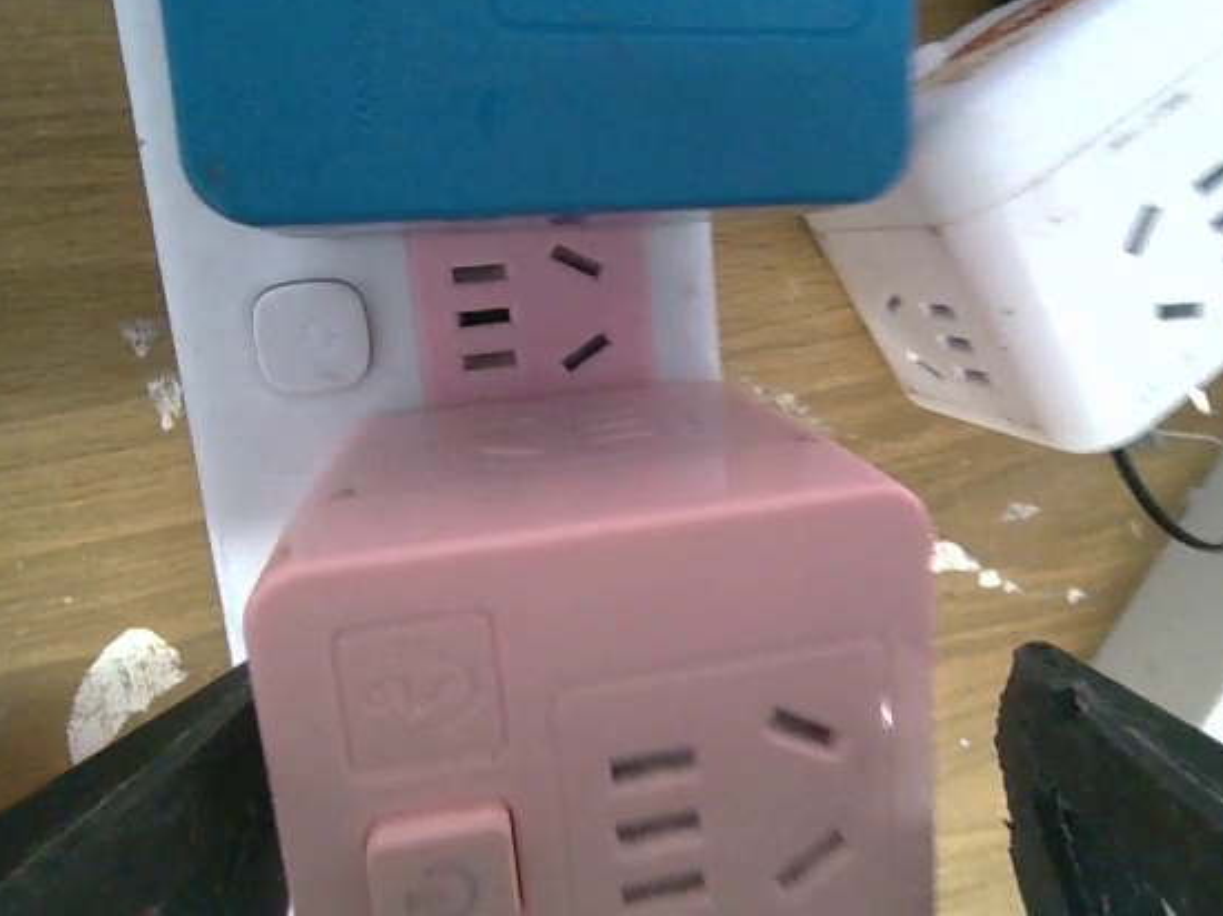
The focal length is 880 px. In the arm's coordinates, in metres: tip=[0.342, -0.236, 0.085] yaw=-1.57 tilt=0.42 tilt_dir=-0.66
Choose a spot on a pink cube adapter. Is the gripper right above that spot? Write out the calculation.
Pink cube adapter: pixel (585, 605)
Spot straight below the gripper: (655, 704)
Error right in the image ≈ -0.010 m
Error up in the image ≈ 0.019 m
Image right, in the arm's axes = (cos(yaw), sin(yaw)) = (cos(-1.57), sin(-1.57)) = (0.001, -1.000)
Image up, in the arm's axes = (-sin(yaw), cos(yaw)) = (1.000, 0.001)
Move = error right × image right + error up × image up = -0.010 × (0.001, -1.000) + 0.019 × (1.000, 0.001) = (0.019, 0.010) m
Target = tip + move = (0.342, -0.236) + (0.019, 0.010) = (0.361, -0.226) m
Length of the move = √(0.019² + 0.010²) = 0.021 m
Lined up (within 0.02 m)? 0.021 ≥ 0.02, so no
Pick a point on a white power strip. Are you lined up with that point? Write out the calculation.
White power strip: pixel (279, 443)
Spot straight below the gripper: (655, 704)
Error right in the image ≈ -0.042 m
Error up in the image ≈ 0.025 m
Image right, in the arm's axes = (cos(yaw), sin(yaw)) = (cos(-1.57), sin(-1.57)) = (0.001, -1.000)
Image up, in the arm's axes = (-sin(yaw), cos(yaw)) = (1.000, 0.001)
Move = error right × image right + error up × image up = -0.042 × (0.001, -1.000) + 0.025 × (1.000, 0.001) = (0.025, 0.042) m
Target = tip + move = (0.342, -0.236) + (0.025, 0.042) = (0.367, -0.194) m
Length of the move = √(0.025² + 0.042²) = 0.049 m
Lined up (within 0.02 m)? 0.049 ≥ 0.02, so no
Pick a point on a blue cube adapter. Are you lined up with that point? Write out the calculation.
Blue cube adapter: pixel (385, 50)
Spot straight below the gripper: (655, 704)
Error right in the image ≈ -0.024 m
Error up in the image ≈ 0.063 m
Image right, in the arm's axes = (cos(yaw), sin(yaw)) = (cos(-1.57), sin(-1.57)) = (0.001, -1.000)
Image up, in the arm's axes = (-sin(yaw), cos(yaw)) = (1.000, 0.001)
Move = error right × image right + error up × image up = -0.024 × (0.001, -1.000) + 0.063 × (1.000, 0.001) = (0.063, 0.024) m
Target = tip + move = (0.342, -0.236) + (0.063, 0.024) = (0.405, -0.212) m
Length of the move = √(0.063² + 0.024²) = 0.067 m
Lined up (within 0.02 m)? 0.067 ≥ 0.02, so no
